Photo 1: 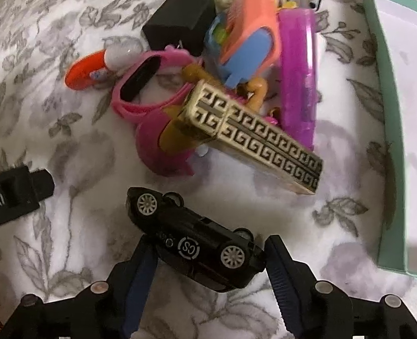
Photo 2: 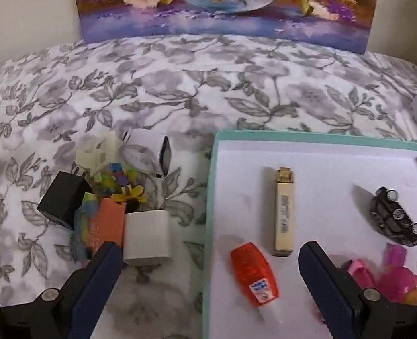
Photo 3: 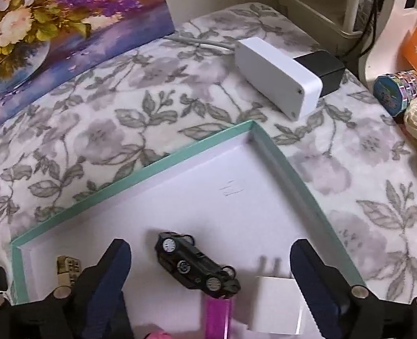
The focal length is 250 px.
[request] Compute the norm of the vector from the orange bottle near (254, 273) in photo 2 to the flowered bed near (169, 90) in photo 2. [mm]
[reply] 249 mm
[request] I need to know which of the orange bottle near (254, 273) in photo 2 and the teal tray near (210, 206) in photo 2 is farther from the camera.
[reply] the teal tray
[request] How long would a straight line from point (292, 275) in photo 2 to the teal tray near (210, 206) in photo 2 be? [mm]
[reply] 94 mm
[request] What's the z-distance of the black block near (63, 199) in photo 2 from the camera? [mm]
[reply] 211 mm
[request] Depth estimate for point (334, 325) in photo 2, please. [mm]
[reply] 65 mm
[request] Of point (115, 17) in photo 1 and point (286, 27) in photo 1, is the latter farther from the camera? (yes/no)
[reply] no
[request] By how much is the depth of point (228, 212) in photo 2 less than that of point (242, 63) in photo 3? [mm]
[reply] 52 mm
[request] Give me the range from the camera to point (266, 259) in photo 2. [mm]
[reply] 199 mm
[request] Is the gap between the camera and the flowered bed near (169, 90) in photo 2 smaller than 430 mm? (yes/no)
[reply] yes
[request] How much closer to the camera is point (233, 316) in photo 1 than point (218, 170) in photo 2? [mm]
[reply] 132 mm
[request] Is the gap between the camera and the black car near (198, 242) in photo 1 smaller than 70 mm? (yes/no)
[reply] no
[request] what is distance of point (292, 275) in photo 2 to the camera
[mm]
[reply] 190 mm
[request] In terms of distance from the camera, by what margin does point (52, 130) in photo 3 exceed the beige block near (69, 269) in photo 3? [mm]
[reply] 115 mm
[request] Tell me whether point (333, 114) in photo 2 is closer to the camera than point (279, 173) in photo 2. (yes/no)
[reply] no
